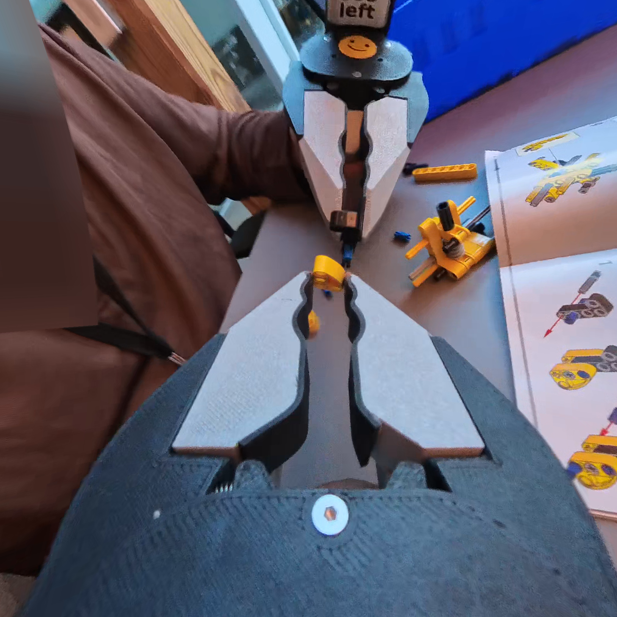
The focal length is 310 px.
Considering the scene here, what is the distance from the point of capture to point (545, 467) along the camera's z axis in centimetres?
5.8

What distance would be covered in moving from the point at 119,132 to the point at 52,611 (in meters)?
0.389

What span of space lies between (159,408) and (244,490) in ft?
0.102

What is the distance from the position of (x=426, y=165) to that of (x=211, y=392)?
10.93 inches

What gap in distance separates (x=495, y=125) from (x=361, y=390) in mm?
296

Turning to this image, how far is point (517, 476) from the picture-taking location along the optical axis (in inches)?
2.24

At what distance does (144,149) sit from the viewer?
339mm

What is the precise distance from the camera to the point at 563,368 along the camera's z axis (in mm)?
129

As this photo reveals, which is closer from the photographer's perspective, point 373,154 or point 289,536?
point 289,536

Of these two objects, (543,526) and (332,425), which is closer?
(543,526)

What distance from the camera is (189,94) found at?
2.978 ft

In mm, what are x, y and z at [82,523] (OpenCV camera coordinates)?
(-38, 36, 55)

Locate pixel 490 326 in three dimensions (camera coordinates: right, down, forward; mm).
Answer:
(100, 10, 160)

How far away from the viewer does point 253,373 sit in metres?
0.083

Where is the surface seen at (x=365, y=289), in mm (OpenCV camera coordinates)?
(23, -7, 117)

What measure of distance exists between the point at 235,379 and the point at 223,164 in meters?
0.408

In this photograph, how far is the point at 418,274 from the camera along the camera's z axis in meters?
0.197

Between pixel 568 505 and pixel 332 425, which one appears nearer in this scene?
pixel 568 505

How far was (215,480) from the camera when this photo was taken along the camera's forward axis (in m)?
0.060

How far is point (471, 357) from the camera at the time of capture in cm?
15.7

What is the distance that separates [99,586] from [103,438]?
0.254m
